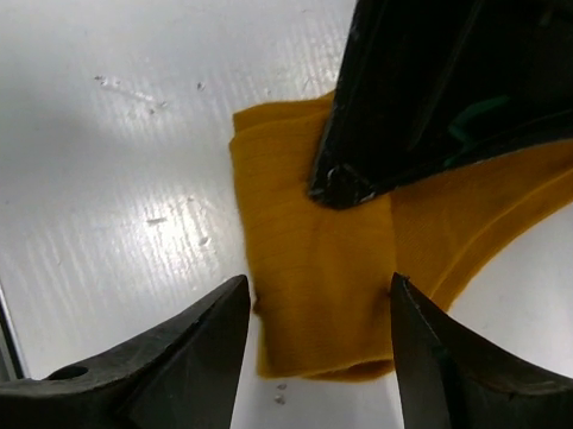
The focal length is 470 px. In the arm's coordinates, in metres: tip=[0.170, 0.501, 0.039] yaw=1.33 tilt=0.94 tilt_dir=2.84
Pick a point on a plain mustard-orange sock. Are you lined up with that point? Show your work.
Plain mustard-orange sock: pixel (322, 263)
Spot straight below the gripper: (317, 288)
Gap right in the picture ~ 0.002 m
Gap up in the picture ~ 0.008 m
Picture right, in the arm's axes = (cos(yaw), sin(yaw)) = (cos(1.33), sin(1.33)) = (0.238, 0.971)
Picture up, in the arm's axes = (-sin(yaw), cos(yaw)) = (-0.971, 0.238)
Move = gap right * picture right + gap up * picture up = 0.002 * (0.238, 0.971) + 0.008 * (-0.971, 0.238) = (-0.007, 0.004) m
Target = tip + move = (0.170, 0.501) + (-0.007, 0.004) = (0.163, 0.505) m
Distance to move = sqrt((-0.007)**2 + 0.004**2) = 0.008 m
Lined up (within 0.02 m)? 0.008 < 0.02, so yes
